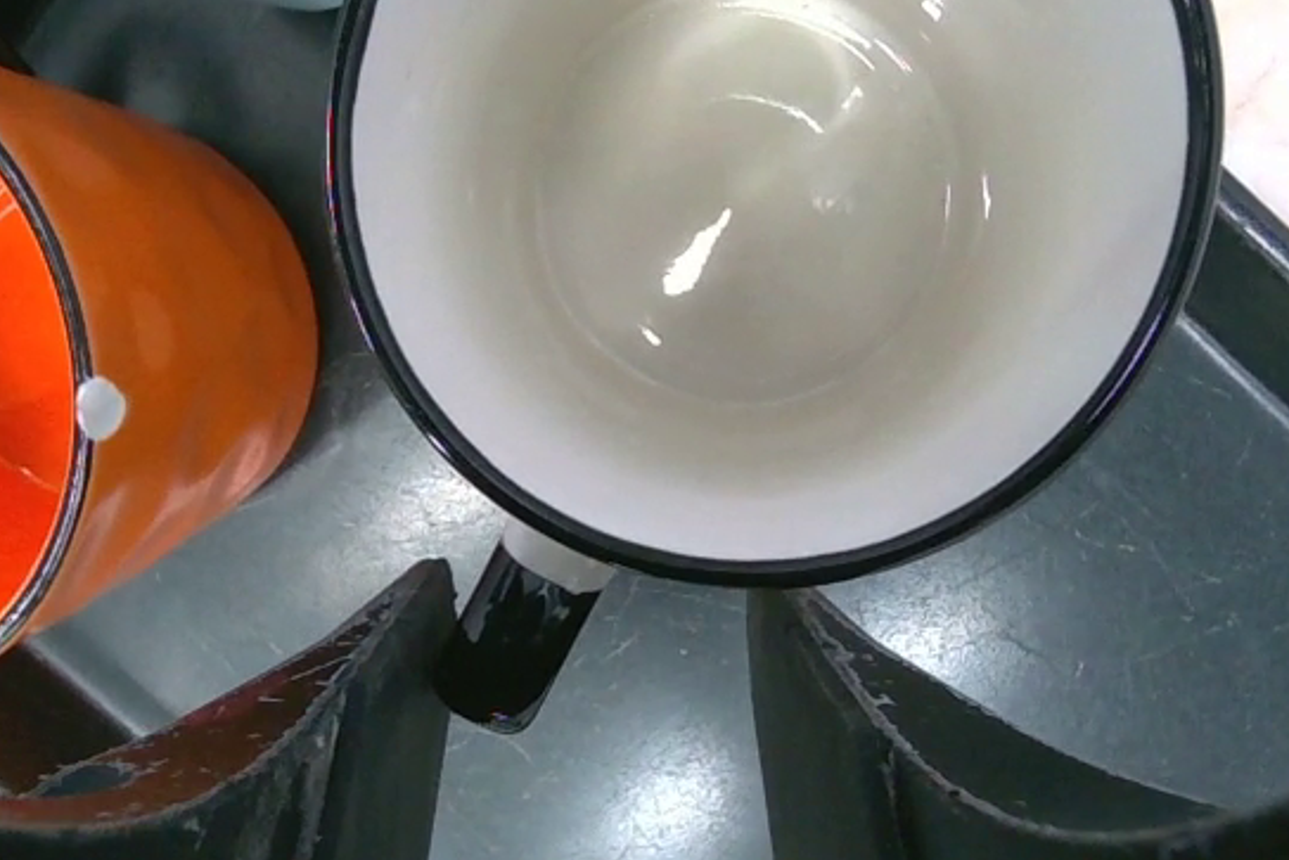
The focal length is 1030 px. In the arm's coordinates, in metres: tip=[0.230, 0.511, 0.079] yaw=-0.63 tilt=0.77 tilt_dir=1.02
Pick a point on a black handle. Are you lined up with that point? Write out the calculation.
Black handle: at (527, 614)
Spot straight below the gripper: (601, 574)
Offset right in the picture ≈ -0.006 m
Offset up in the picture ≈ 0.002 m
Picture right, in the arm's axes = (cos(yaw), sin(yaw)) = (cos(-0.63), sin(-0.63)) = (0.808, -0.589)
Picture up, in the arm's axes = (-sin(yaw), cos(yaw)) = (0.589, 0.808)
Move = offset right × picture right + offset up × picture up = -0.006 × (0.808, -0.589) + 0.002 × (0.589, 0.808) = (-0.004, 0.005) m
New position = tip + move = (0.230, 0.511) + (-0.004, 0.005) = (0.226, 0.516) m
Length of the move = √((-0.004)² + 0.005²) = 0.006 m
Lined up (within 0.02 m)? 0.006 < 0.02, so yes
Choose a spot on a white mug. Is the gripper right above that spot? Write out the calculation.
White mug: at (624, 48)
Spot straight below the gripper: (601, 574)
Offset right in the picture ≈ 0.005 m
Offset up in the picture ≈ 0.068 m
Picture right, in the arm's axes = (cos(yaw), sin(yaw)) = (cos(-0.63), sin(-0.63)) = (0.808, -0.589)
Picture up, in the arm's axes = (-sin(yaw), cos(yaw)) = (0.589, 0.808)
Move = offset right × picture right + offset up × picture up = 0.005 × (0.808, -0.589) + 0.068 × (0.589, 0.808) = (0.044, 0.052) m
New position = tip + move = (0.230, 0.511) + (0.044, 0.052) = (0.274, 0.563) m
Length of the move = √(0.044² + 0.052²) = 0.068 m
Lined up (within 0.02 m)? 0.068 ≥ 0.02, so no
